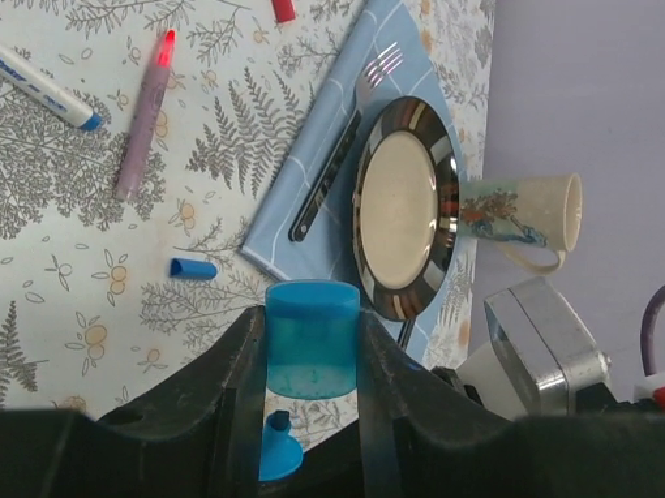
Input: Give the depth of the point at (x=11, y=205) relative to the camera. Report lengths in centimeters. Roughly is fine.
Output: Maybe 24 centimeters.
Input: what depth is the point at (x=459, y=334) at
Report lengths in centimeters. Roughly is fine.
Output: 73 centimeters from the camera.
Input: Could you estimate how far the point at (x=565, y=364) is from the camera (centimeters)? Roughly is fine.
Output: Somewhere near 16 centimeters.
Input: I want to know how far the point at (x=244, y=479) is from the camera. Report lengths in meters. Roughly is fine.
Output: The depth is 0.09 meters.
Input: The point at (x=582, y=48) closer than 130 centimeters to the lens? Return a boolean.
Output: true
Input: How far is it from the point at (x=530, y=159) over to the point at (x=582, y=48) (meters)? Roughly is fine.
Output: ~0.16 meters
